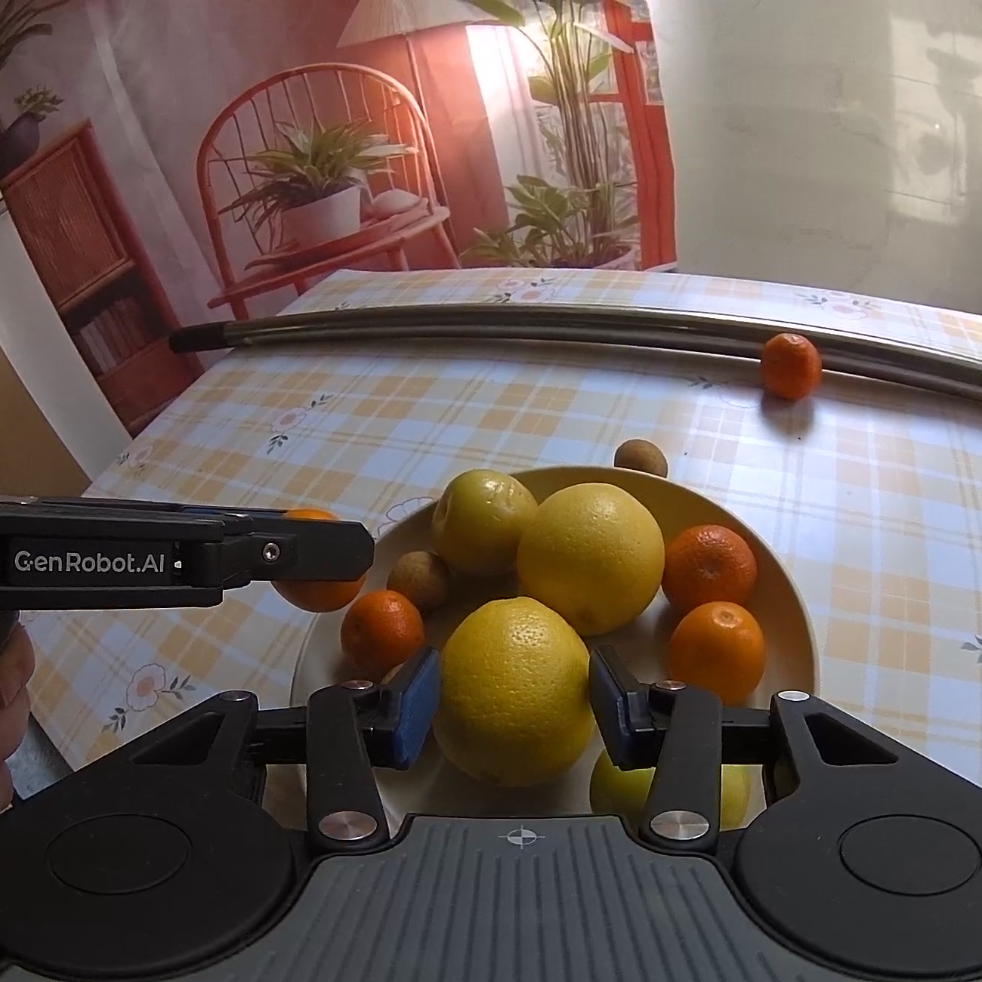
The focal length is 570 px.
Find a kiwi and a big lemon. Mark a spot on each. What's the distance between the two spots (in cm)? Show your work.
Kiwi: pixel (635, 455), depth: about 27.2 cm
Big lemon: pixel (588, 557), depth: about 19.6 cm
Gap in the image plane: about 5.7 cm
Depth gap = 27.2 - 19.6 = 7.6 cm
Distance = sqrt(gap in the image plane^2 + depth gap^2) = sqrt(5.7^2 + 7.6^2) = 9.5 cm
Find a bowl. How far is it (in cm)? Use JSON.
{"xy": [433, 785], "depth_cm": 18.1}
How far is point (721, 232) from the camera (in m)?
1.211
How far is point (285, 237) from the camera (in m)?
0.841
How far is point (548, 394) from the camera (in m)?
0.359
